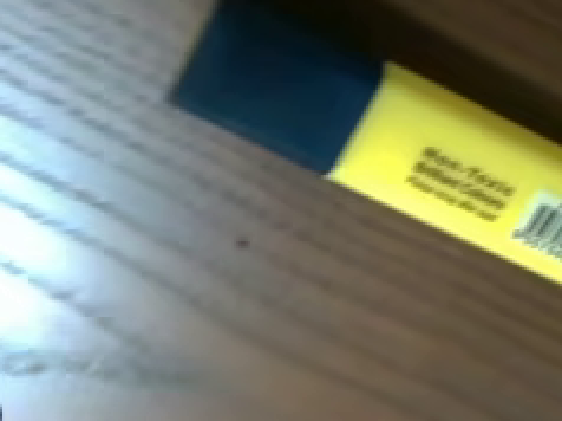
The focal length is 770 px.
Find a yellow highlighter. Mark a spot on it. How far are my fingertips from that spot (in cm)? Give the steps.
Where the fingertips would meet: pixel (321, 416), depth ≈ 9.5 cm
Yellow highlighter: pixel (322, 102), depth ≈ 13.9 cm
Ahead = object depth − fingertip depth = 13.9 − 9.5 = 4.4 cm
Right of the fingertips ≈ 0.0 cm
Down from the fingertips ≈ -4.0 cm
Distance = √(ahead² + right² + down²) = √(4.4² + 0.0² + (-4.0)²) = 5.9 cm
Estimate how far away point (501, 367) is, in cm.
18.1
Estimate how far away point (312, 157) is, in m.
0.143
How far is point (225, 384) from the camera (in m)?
0.176
